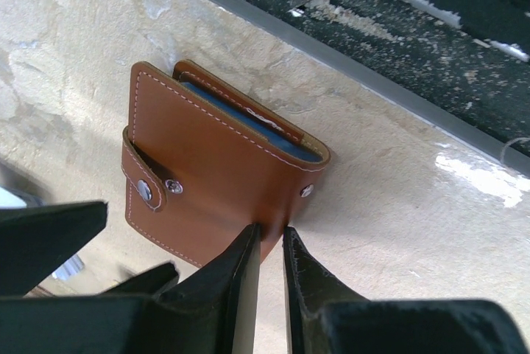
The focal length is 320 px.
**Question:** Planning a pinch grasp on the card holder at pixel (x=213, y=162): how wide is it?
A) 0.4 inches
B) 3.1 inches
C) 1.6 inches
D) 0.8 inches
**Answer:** B) 3.1 inches

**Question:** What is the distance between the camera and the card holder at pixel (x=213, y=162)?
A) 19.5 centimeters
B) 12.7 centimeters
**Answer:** B) 12.7 centimeters

